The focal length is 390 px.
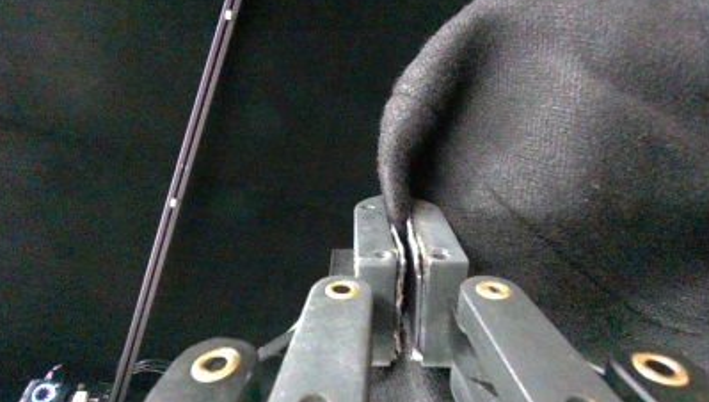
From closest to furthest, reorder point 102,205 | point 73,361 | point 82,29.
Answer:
1. point 82,29
2. point 102,205
3. point 73,361

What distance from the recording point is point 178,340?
4.078 feet

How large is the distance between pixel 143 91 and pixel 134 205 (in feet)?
1.026

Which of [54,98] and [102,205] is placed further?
[102,205]

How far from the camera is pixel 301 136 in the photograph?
1182 mm

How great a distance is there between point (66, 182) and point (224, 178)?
39.7 centimetres

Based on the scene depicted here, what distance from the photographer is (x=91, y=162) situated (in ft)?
3.378

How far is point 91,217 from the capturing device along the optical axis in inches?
41.85

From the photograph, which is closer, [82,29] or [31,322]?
[82,29]

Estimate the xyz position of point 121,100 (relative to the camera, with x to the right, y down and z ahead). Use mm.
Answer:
(-607, -262, 1014)

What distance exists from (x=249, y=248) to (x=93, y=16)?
728 millimetres

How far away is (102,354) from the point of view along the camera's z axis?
1.175 meters

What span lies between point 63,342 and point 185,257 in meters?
0.422

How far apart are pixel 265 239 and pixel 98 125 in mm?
547

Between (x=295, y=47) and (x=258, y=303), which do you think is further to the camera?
(x=258, y=303)

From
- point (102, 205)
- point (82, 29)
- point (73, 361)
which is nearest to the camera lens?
point (82, 29)

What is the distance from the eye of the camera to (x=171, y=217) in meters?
1.097

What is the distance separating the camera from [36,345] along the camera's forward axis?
1.111 m

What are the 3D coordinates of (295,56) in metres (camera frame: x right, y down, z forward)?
(-0.169, -0.418, 1.120)

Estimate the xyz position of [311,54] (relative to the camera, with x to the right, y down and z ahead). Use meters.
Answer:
(-0.124, -0.428, 1.132)

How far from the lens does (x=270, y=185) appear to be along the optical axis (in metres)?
1.195

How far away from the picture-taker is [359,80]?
1.189 metres

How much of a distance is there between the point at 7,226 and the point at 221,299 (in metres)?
0.584
